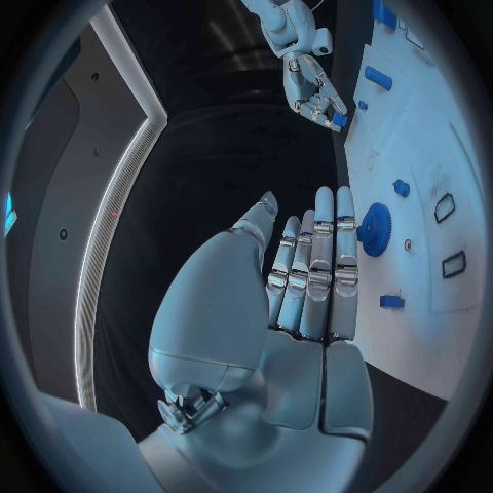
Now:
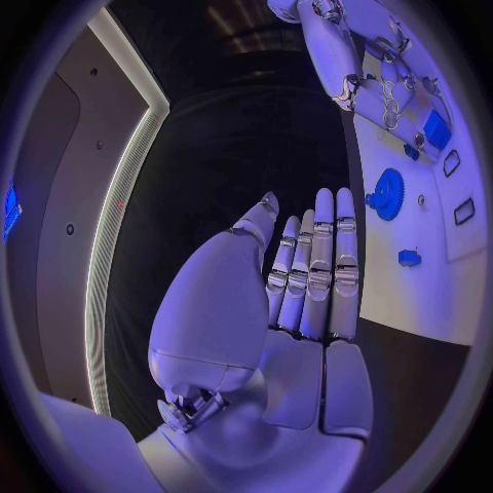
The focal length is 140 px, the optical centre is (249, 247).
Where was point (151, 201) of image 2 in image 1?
[145, 214]
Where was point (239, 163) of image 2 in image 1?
[232, 182]
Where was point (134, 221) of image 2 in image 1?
[127, 232]
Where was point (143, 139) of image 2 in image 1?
[140, 149]
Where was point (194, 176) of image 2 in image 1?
[188, 192]
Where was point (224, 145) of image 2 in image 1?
[218, 162]
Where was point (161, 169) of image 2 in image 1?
[156, 182]
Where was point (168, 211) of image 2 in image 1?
[161, 225]
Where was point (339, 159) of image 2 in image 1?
[331, 181]
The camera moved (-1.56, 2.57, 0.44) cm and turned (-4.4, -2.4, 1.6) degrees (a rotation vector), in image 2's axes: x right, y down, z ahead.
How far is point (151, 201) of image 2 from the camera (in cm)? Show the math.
In image 1: (145, 214)
Lens distortion: too large to triangulate
Depth ~ 78.8 cm
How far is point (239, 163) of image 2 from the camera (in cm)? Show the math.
In image 1: (232, 182)
Lens distortion: too large to triangulate
Depth ~ 67.3 cm
